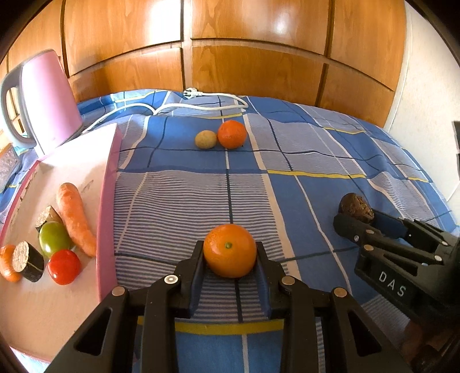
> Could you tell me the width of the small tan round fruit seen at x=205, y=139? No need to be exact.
Approx. 3 cm
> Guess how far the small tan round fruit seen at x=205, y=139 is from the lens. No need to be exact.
Approx. 21 cm
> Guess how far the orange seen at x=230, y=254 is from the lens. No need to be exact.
Approx. 9 cm
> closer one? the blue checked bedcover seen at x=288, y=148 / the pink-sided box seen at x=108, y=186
The pink-sided box
